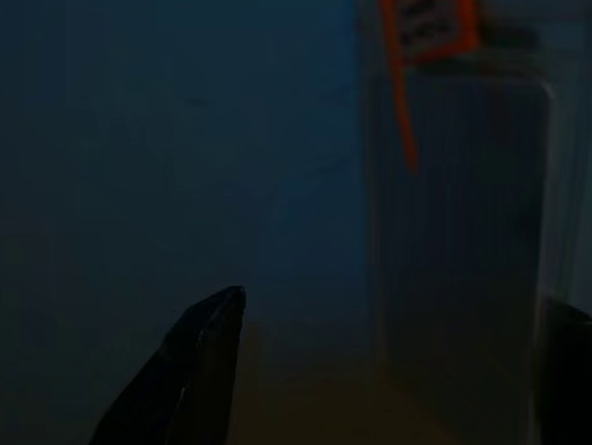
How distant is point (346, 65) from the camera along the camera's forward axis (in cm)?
11.7

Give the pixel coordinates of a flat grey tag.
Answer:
(464, 257)

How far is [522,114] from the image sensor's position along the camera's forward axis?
0.087 m

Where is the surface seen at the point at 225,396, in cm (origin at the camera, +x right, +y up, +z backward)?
(-1.3, -3.2, -9.7)

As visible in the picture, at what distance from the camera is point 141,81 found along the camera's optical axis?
4.95 inches

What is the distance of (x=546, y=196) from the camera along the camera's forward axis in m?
0.092

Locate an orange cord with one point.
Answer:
[401, 105]

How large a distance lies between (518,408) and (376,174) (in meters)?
0.053

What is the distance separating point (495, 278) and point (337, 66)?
5.9 cm

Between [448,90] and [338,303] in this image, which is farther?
[338,303]

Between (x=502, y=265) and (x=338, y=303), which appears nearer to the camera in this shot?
(x=502, y=265)

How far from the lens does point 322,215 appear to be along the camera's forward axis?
0.130m

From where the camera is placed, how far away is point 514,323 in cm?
8.8

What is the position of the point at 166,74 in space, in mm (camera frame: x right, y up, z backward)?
(-29, 33, -124)

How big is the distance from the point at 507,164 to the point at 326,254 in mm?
58

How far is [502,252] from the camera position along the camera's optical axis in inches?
3.38

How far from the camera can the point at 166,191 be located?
0.442ft

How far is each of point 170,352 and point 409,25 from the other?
2.68 inches

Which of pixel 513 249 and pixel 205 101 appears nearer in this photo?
pixel 513 249
